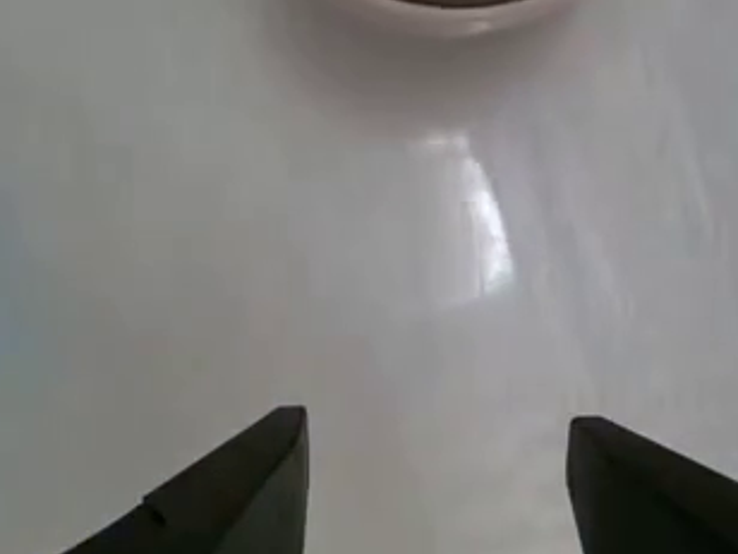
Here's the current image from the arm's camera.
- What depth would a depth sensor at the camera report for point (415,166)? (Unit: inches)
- 15 inches
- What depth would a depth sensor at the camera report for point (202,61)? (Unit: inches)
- 15 inches
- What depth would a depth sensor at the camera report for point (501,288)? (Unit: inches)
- 14 inches
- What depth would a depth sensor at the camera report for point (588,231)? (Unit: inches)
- 15 inches
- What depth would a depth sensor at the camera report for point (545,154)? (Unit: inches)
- 15 inches
